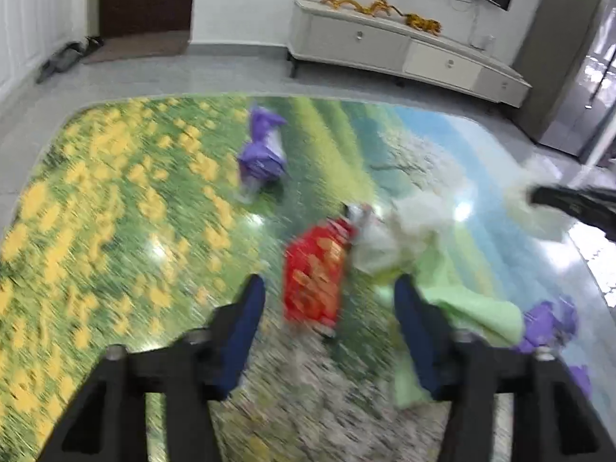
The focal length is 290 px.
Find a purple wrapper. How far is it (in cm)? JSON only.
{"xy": [261, 159], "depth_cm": 19.4}
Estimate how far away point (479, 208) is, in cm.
26.5
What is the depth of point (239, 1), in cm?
132.7
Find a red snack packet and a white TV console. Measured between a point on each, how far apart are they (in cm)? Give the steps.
Red snack packet: at (315, 278), depth ~ 15.4 cm
White TV console: at (406, 50), depth ~ 147.5 cm
Gap in the image plane ~ 102.4 cm
Depth gap = 147.5 - 15.4 = 132.1 cm
Distance = sqrt(gap in the image plane**2 + depth gap**2) = sqrt(102.4**2 + 132.1**2) = 167.1 cm
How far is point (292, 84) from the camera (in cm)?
142.5
